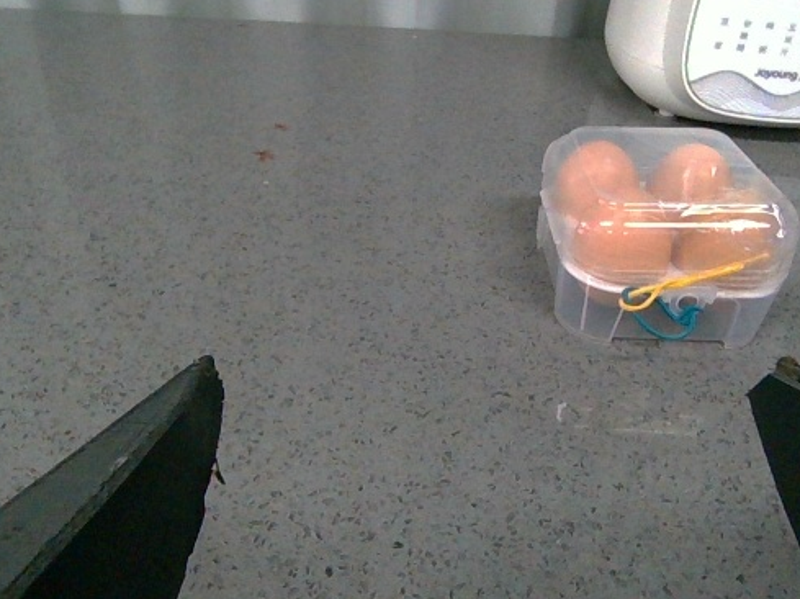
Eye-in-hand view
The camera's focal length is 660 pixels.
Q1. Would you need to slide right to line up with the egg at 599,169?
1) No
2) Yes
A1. 2

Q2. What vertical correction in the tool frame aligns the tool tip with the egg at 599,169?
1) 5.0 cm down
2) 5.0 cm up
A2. 1

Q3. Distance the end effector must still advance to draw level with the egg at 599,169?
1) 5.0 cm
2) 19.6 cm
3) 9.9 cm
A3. 2

